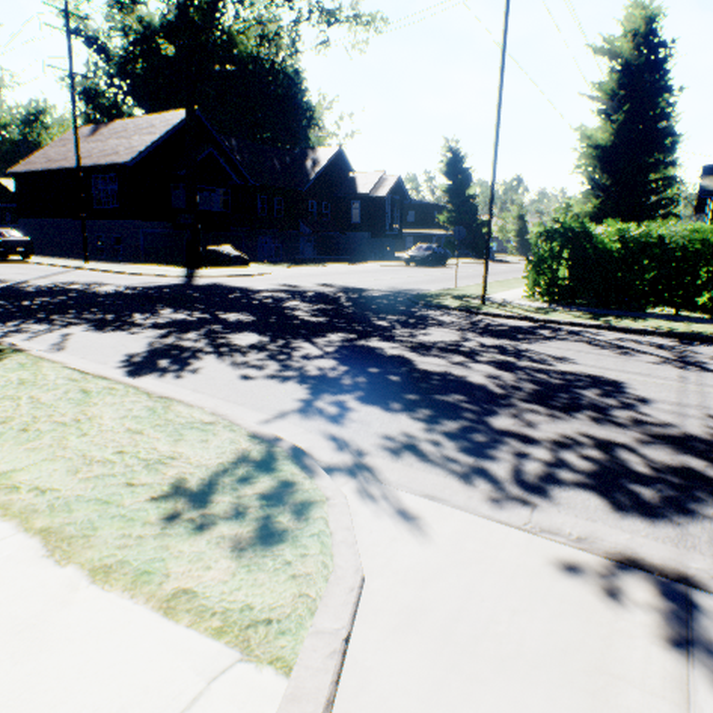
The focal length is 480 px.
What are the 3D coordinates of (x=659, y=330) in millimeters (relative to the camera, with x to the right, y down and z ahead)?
(6505, -560, 10134)

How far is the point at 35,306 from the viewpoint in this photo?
11410 millimetres

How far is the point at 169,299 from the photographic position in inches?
526

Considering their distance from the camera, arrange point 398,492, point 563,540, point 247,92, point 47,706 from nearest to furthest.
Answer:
point 47,706 → point 563,540 → point 398,492 → point 247,92

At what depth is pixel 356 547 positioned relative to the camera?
9.01 feet

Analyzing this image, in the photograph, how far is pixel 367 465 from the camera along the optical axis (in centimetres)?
391

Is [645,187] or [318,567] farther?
[645,187]

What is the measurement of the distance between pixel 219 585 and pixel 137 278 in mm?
18758

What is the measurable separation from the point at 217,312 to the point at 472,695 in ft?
33.9

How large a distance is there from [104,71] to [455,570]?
238ft

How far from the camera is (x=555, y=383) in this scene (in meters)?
6.33

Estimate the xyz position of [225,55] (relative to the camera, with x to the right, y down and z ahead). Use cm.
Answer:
(-1393, -3216, 5038)

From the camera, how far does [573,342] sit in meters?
9.12

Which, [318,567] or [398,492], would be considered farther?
[398,492]

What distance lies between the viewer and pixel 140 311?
11.2 metres

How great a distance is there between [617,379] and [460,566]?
506 cm

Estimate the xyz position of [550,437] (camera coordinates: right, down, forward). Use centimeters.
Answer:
(184, 76, 454)

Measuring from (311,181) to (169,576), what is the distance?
42572 mm

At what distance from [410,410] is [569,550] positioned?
2468mm

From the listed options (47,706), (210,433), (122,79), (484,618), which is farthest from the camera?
(122,79)

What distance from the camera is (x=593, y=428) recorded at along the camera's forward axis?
4792 mm

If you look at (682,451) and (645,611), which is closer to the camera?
(645,611)

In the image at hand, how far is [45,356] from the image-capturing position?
663cm
